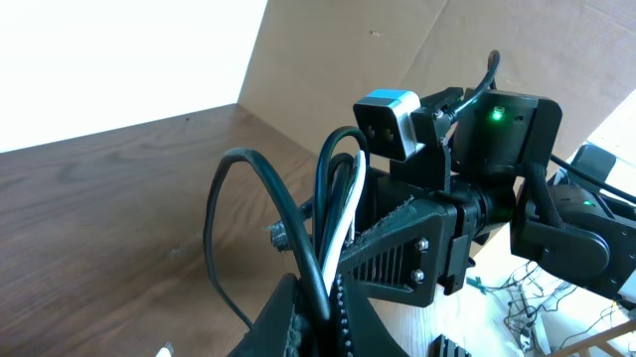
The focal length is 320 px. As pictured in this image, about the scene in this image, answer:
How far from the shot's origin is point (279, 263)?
22.11 inches

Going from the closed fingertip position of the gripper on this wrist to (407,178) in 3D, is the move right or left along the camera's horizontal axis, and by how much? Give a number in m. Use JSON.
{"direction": "right", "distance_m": 0.066}

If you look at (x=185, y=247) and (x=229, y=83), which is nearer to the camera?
(x=185, y=247)

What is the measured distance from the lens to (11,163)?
0.484 m

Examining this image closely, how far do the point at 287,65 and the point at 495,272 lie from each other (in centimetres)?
264.6

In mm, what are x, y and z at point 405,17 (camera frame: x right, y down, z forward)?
(197, -372, 736)

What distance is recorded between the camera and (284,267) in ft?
1.841

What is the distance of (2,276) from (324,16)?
0.778m

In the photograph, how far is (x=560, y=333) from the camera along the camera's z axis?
222.5 cm

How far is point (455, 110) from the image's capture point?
218mm

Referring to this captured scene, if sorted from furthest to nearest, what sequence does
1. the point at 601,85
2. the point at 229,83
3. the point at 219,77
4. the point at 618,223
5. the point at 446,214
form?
the point at 229,83, the point at 219,77, the point at 601,85, the point at 618,223, the point at 446,214

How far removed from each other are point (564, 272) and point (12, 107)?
694mm

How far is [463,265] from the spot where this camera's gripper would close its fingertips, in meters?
0.154

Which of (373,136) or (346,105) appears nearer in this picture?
(373,136)

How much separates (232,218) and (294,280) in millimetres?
536

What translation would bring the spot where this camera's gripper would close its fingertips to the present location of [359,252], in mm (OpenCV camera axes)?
(22, 6, 80)

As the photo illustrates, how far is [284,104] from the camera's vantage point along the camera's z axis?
0.936 m

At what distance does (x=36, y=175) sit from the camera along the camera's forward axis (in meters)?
0.487

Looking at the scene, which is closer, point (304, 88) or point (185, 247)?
point (185, 247)

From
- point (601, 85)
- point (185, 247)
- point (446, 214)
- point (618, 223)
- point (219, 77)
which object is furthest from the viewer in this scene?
point (219, 77)

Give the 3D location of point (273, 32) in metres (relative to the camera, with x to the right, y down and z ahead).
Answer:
(-0.127, -0.401, 0.876)

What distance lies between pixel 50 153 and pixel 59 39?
7.29 inches

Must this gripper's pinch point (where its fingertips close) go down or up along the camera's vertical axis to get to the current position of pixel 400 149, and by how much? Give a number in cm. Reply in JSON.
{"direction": "up", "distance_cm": 5.3}

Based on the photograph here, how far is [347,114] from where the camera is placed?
87.0 centimetres

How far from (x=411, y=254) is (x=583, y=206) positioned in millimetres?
145

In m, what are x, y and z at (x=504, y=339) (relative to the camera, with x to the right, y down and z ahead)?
(1.195, 1.045, 2.073)

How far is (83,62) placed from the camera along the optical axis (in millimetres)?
521
